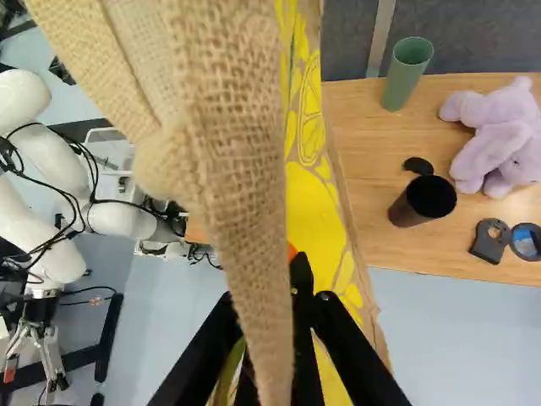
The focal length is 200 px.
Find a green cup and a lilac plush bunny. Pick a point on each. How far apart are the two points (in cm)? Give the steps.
Green cup: pixel (412, 51), depth ~ 50.1 cm
Lilac plush bunny: pixel (500, 156), depth ~ 39.8 cm
Offset across the image ~ 31.7 cm
Depth offset = 50.1 - 39.8 = 10.3 cm
Distance = sqrt(offset across the image**2 + depth offset**2) = sqrt(31.7**2 + 10.3**2) = 33.3 cm
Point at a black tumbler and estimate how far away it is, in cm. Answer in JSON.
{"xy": [428, 198], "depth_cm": 44.9}
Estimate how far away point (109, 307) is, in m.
1.50
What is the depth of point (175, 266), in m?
1.44
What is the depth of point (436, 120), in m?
0.58
